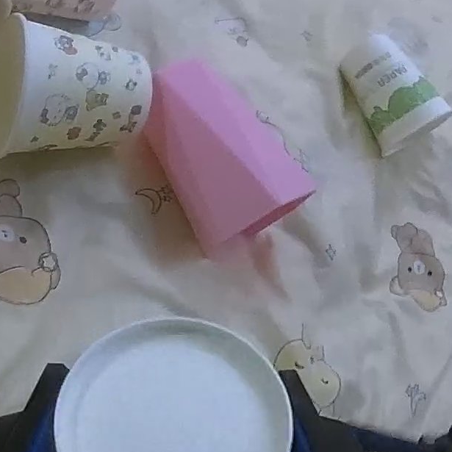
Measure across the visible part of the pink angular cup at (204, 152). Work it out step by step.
True size ≈ 5.5 cm
Edge pixels: (166, 173), (261, 123)
Size in the image = sqrt((261 - 166)^2 + (173 - 123)^2) = 107 px
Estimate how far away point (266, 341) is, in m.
0.241
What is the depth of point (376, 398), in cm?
25.6
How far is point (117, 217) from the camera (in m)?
0.237
